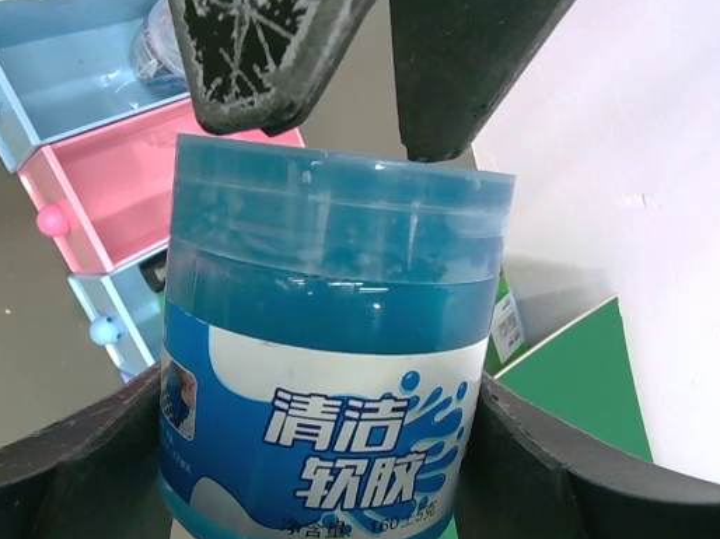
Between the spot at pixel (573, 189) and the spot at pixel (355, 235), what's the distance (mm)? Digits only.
564
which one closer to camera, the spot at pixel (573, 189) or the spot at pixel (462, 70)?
spot at pixel (462, 70)
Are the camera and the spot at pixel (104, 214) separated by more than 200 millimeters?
yes
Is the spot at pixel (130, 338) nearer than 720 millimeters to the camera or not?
yes
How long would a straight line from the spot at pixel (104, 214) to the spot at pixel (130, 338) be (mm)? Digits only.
100
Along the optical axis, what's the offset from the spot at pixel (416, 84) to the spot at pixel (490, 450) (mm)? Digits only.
-27
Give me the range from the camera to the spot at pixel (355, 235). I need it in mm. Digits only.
82
